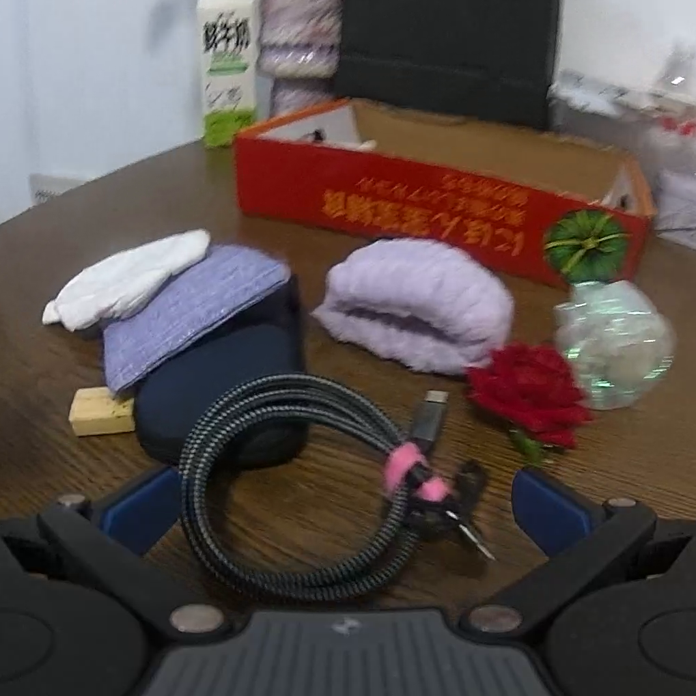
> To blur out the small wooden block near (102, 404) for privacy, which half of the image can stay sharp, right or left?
right
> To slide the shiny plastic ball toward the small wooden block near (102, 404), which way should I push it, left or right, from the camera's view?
left
